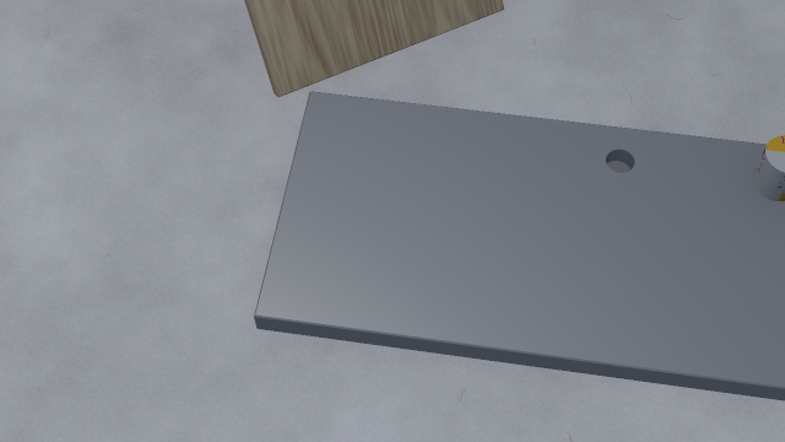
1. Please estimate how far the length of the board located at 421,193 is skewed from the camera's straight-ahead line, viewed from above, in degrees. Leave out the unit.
80
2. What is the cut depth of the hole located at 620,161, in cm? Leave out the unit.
0.7
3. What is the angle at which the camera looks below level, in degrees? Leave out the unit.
58
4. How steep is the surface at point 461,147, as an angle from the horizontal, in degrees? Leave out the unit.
0
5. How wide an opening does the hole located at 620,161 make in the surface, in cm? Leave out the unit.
1.0
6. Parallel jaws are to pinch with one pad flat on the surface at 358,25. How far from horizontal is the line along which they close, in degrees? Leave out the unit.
30
